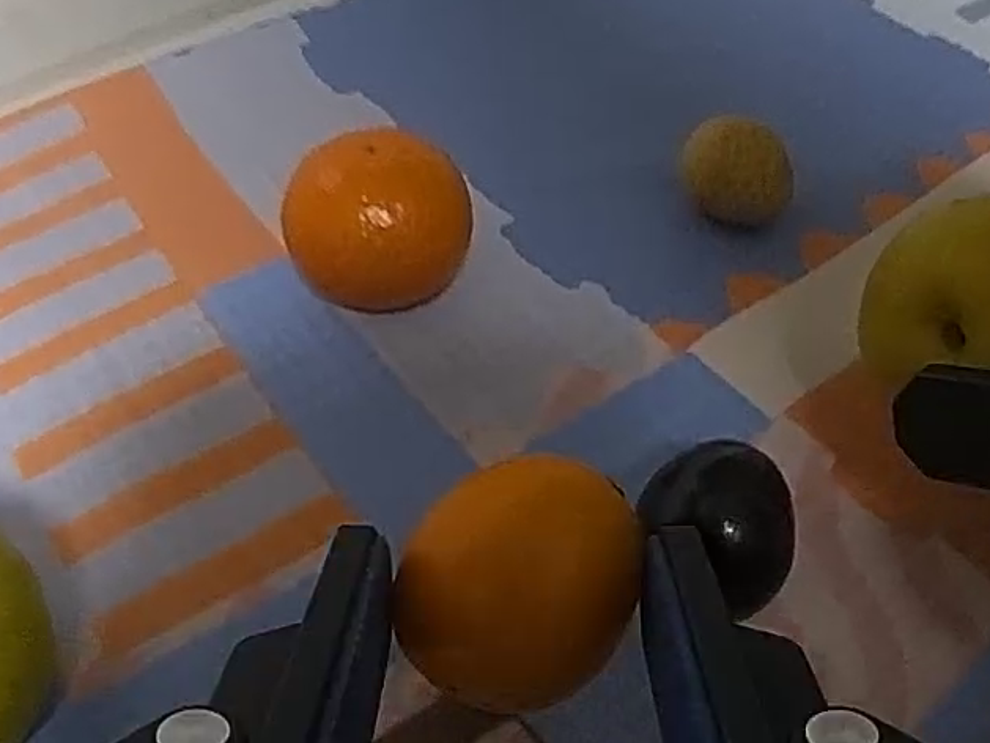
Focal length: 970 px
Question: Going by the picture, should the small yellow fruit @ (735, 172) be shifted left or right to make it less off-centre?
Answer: left

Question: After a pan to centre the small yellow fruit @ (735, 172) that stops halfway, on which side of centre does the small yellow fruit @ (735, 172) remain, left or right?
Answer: right

